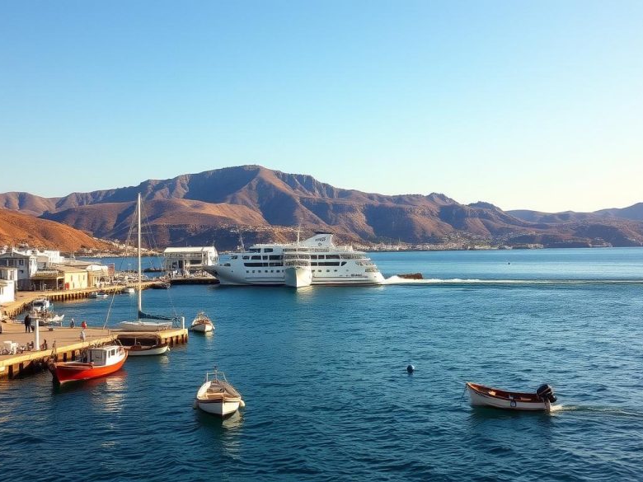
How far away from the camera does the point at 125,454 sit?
892 inches

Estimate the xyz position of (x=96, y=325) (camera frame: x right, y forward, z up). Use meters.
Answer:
(-21.19, 55.62, -7.99)

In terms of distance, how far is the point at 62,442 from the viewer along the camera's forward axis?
23.7 meters

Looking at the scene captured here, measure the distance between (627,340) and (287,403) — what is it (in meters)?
32.6

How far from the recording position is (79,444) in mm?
23517

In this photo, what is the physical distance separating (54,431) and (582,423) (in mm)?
23139

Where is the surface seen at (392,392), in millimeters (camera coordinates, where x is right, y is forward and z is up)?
(3818, 32844, -8181)

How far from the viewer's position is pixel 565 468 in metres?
22.7

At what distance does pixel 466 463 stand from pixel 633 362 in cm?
2368

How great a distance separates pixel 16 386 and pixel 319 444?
59.7 feet

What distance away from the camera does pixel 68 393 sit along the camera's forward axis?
31.4 metres

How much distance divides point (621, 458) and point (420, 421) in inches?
316

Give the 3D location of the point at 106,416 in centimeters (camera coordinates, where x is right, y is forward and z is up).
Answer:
(-995, 2746, -814)

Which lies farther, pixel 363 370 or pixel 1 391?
pixel 363 370

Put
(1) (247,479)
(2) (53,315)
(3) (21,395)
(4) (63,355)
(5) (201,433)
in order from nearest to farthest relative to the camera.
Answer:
(1) (247,479) → (5) (201,433) → (3) (21,395) → (4) (63,355) → (2) (53,315)

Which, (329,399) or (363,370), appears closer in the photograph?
(329,399)

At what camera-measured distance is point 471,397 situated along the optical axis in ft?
99.4

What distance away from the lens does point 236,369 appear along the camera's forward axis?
3793 centimetres

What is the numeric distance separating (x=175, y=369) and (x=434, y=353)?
18.5 meters

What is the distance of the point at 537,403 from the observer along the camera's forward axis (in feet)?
96.5

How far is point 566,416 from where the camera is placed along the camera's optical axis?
28.9 meters

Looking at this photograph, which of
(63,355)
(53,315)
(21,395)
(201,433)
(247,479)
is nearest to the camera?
(247,479)

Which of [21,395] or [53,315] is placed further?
[53,315]
